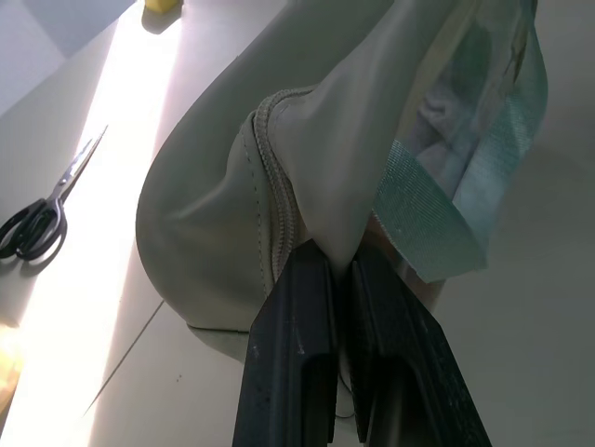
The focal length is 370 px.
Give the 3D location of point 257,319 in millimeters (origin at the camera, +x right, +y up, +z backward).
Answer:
(-7, -17, -67)

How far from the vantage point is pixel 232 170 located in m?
0.100

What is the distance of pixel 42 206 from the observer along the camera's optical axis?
0.344 m

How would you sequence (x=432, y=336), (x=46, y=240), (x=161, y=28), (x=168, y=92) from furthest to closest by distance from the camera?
(x=161, y=28)
(x=168, y=92)
(x=46, y=240)
(x=432, y=336)

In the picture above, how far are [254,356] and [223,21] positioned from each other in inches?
20.60

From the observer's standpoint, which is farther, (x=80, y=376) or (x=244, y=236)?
(x=80, y=376)

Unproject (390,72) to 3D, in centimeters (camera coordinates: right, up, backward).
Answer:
(2.1, 3.4, -8.3)

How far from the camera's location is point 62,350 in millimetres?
260

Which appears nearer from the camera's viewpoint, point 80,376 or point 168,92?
point 80,376

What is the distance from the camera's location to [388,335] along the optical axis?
63 millimetres

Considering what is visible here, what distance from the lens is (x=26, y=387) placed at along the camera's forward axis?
0.250 metres

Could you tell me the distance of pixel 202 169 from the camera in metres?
0.111

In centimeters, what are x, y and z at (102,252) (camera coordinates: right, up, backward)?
(-16.2, -2.4, -30.4)

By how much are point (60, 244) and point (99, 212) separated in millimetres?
41

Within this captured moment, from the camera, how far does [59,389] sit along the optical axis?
244mm

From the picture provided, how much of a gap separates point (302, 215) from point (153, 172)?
55 mm

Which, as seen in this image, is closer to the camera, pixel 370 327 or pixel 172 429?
pixel 370 327

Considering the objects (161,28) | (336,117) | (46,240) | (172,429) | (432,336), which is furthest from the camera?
(161,28)

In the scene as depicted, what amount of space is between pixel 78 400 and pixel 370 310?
251 millimetres

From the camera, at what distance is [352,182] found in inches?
3.00

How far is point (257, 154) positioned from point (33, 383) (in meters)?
0.263

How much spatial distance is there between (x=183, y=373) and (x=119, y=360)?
0.053 m

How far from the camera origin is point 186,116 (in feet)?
0.413
